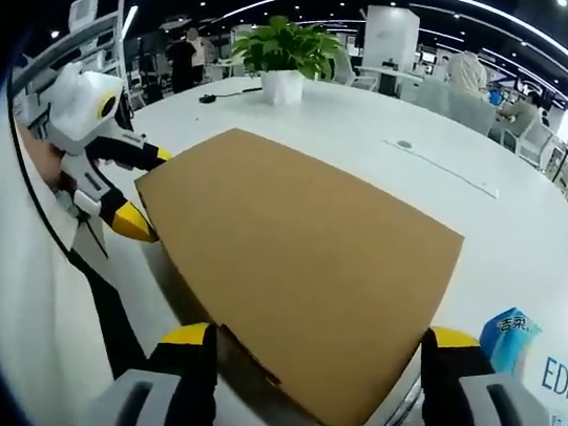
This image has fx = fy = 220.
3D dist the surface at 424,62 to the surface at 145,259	637 centimeters
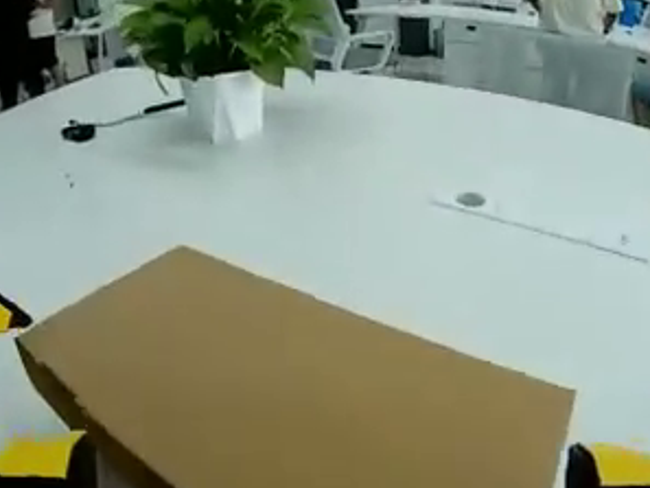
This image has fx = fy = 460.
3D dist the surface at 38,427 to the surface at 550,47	138 centimeters
